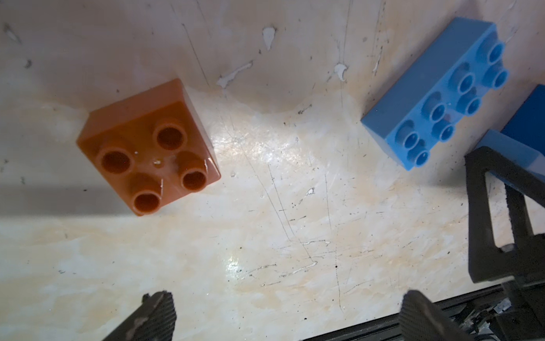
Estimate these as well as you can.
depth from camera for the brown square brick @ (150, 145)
8 centimetres
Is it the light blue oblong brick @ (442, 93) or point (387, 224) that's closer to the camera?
The light blue oblong brick @ (442, 93)
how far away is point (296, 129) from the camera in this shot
12 centimetres
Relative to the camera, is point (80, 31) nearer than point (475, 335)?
Yes
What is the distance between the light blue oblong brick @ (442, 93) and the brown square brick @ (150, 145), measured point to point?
12 centimetres
